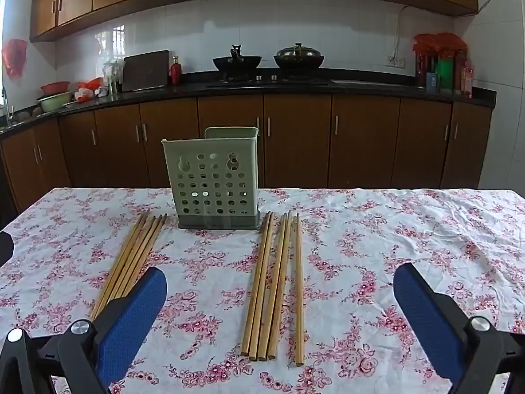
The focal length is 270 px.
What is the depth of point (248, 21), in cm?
172.7
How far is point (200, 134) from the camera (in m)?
1.514
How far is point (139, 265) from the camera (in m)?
0.316
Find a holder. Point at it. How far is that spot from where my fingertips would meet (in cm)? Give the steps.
Where the fingertips would meet: pixel (283, 265), depth ≈ 12.9 cm
Holder: pixel (213, 183), depth ≈ 37.7 cm
Ahead = object depth − fingertip depth = 37.7 − 12.9 = 24.8 cm
Right of the fingertips ≈ -9.6 cm
Down from the fingertips ≈ -4.6 cm
Total distance = √(ahead² + right² + down²) = √(24.8² + (-9.6)² + (-4.6)²) = 27.0 cm
